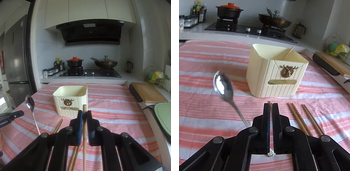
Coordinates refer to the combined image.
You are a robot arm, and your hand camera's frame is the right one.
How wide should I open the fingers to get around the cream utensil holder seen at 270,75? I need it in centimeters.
My estimate is 17.5 centimeters.
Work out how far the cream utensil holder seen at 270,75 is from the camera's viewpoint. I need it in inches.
Around 11.7 inches.
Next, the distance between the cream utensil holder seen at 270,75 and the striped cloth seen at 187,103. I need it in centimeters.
approx 23.3 centimeters
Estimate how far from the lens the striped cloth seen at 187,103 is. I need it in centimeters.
It's 23.2 centimeters away.
